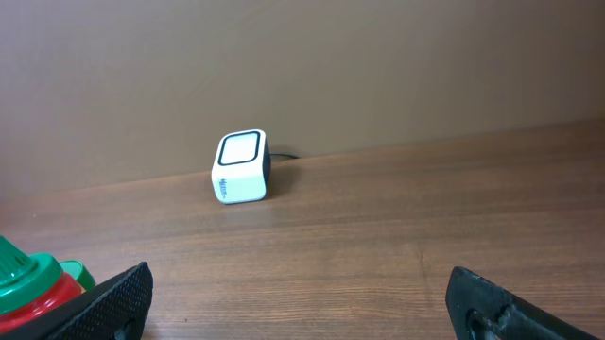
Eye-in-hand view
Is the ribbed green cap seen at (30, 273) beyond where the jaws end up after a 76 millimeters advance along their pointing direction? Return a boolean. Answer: True
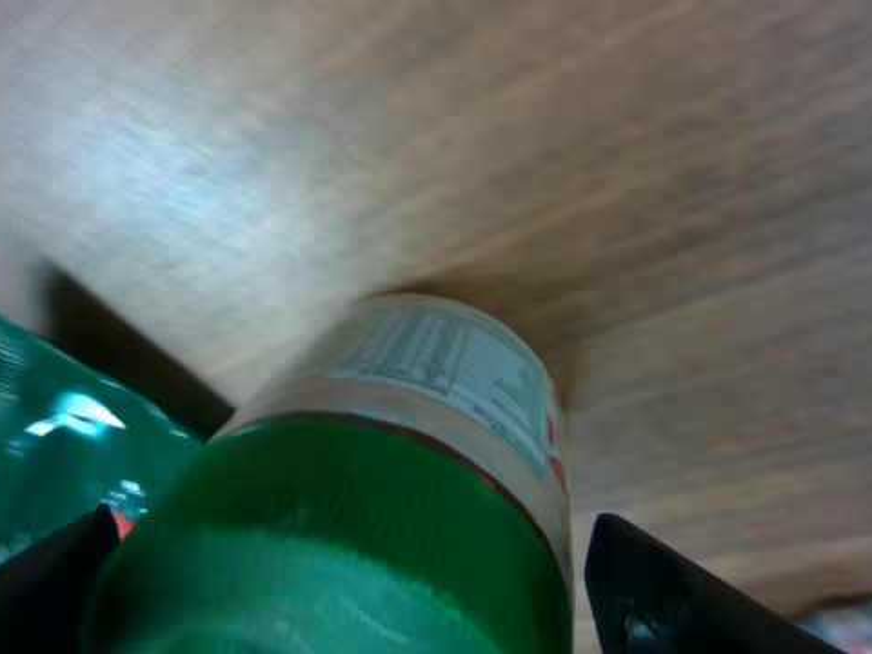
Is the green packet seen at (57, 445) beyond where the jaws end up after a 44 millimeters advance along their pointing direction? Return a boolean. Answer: True
